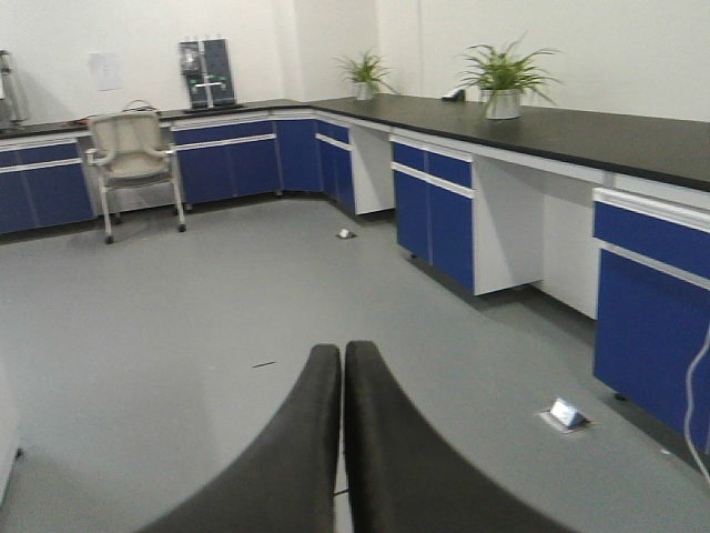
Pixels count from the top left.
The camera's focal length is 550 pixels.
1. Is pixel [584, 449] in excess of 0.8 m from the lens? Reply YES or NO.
YES
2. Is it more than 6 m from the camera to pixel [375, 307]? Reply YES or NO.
NO
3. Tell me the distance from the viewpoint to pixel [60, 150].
3.92 m
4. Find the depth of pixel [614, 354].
1.60 m
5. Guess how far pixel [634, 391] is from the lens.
1.56 m
